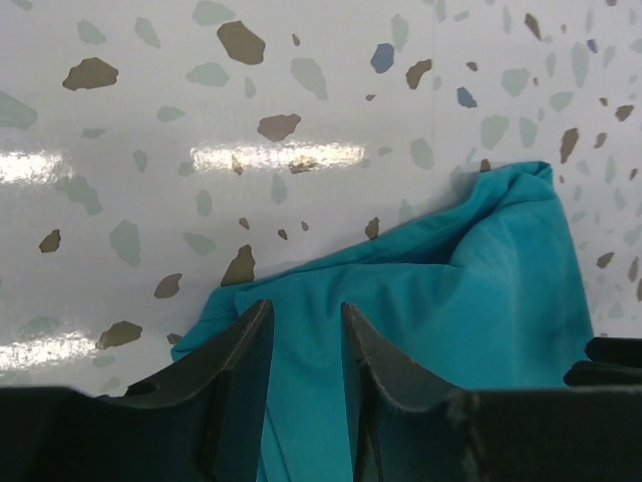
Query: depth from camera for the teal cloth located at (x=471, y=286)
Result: about 17 cm
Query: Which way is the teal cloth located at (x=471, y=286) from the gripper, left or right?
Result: right
